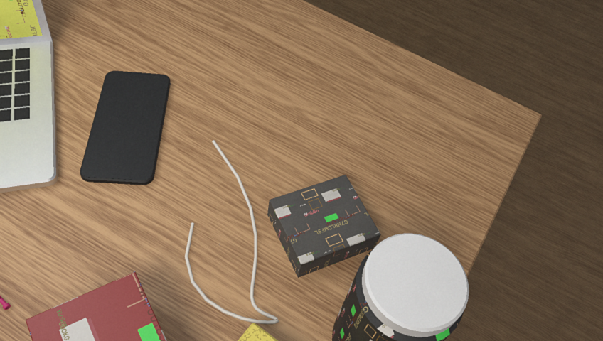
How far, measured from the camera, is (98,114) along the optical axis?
0.650 m

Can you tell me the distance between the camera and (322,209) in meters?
0.583

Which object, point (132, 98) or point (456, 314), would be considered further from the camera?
point (132, 98)

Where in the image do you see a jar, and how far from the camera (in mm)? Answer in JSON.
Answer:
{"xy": [404, 293], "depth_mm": 418}

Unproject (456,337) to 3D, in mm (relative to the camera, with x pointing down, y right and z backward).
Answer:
(392, 363, -1356)

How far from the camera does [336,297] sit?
1.852 feet

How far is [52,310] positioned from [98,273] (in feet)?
0.300

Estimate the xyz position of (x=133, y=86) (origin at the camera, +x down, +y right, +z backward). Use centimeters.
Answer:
(-9.9, -19.8, -67.9)

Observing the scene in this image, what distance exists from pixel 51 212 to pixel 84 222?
0.115 ft

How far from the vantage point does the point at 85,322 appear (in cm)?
45.8

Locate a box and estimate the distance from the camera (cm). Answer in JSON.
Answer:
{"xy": [322, 224], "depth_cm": 57.3}

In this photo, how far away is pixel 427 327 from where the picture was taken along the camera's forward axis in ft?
1.329

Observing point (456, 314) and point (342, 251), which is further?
point (342, 251)

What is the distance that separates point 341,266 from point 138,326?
0.697ft

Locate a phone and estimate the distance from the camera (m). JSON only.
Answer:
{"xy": [126, 128], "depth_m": 0.643}

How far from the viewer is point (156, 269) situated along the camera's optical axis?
56.0 cm

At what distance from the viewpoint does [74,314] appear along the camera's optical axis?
1.514 ft

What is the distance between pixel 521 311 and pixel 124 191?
3.713ft

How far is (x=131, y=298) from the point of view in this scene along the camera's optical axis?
47.4 cm

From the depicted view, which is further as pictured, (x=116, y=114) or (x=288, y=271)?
(x=116, y=114)
